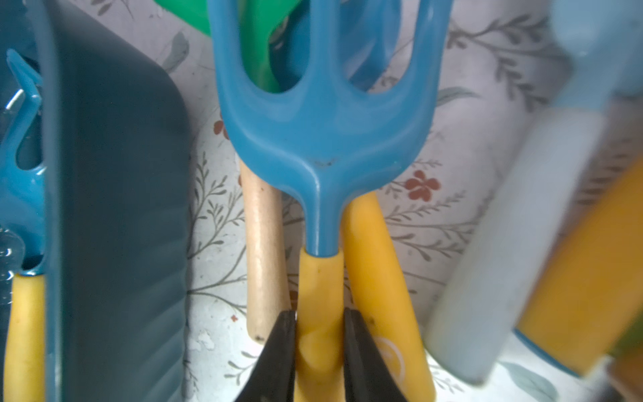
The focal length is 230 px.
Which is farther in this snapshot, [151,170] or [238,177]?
[238,177]

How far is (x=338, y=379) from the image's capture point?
0.079 m

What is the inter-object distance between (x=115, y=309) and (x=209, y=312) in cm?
5.5

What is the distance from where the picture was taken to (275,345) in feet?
0.237

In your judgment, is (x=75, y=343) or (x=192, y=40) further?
(x=192, y=40)

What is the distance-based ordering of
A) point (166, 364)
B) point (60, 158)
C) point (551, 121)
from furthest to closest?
1. point (166, 364)
2. point (551, 121)
3. point (60, 158)

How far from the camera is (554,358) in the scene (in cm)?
8.0

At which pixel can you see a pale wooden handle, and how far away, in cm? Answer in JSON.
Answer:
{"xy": [264, 260], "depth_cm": 10.0}

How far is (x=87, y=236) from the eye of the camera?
0.237ft

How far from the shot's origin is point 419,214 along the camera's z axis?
0.107 metres

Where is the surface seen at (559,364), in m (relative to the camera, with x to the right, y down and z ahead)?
(0.086, 0.056, 0.080)

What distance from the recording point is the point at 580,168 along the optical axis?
8.3cm

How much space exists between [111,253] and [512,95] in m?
0.171

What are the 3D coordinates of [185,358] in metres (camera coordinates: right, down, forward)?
(-0.081, 0.092, 0.137)

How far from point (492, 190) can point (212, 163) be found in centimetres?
14.2

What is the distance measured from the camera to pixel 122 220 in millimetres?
85

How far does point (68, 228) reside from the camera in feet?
0.220

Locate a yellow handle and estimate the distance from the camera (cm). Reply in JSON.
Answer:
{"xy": [321, 288], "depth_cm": 7.6}

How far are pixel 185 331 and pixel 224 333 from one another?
26 mm
